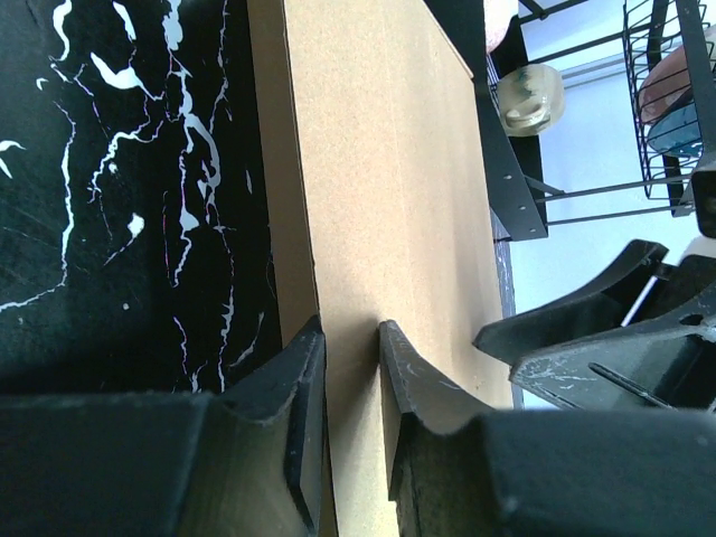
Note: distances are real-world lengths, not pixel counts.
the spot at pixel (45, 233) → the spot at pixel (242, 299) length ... 0.074 m.
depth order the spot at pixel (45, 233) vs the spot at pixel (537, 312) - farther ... The spot at pixel (537, 312).
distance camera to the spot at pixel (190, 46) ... 0.166 m.
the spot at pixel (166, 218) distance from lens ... 0.148 m.
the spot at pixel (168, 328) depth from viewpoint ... 0.144 m.
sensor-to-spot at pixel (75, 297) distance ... 0.119 m.
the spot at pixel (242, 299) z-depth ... 0.175 m.
